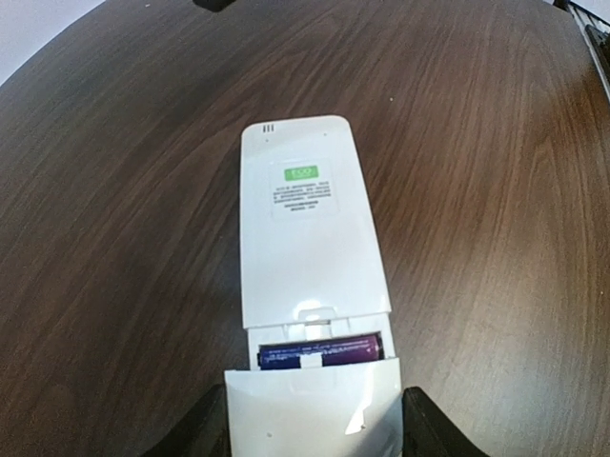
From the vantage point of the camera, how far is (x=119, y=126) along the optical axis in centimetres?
18.7

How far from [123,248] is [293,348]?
10.2cm

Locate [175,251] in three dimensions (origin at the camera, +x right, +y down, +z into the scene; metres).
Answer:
(-0.065, 0.006, 0.143)

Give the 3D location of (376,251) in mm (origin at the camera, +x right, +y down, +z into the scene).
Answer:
(24, 5, 122)

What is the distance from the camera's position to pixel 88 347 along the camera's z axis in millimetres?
122

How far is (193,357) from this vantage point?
0.398 feet

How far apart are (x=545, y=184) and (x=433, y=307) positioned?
0.364 feet

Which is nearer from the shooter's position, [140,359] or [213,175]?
[140,359]

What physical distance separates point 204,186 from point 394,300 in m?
0.109

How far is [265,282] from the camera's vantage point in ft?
0.387

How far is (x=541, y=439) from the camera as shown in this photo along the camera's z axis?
9.7 cm

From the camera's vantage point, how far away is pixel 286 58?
21.0cm

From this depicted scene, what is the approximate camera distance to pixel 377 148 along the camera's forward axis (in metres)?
0.167

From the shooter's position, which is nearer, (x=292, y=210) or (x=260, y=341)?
(x=260, y=341)

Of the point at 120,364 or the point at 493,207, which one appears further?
the point at 493,207

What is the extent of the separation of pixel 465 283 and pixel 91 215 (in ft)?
0.655

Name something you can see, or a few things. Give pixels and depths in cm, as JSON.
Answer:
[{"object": "battery cover", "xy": [311, 399], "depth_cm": 8.6}, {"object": "remote control", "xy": [305, 228], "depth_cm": 12.7}]

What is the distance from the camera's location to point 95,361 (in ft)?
0.391
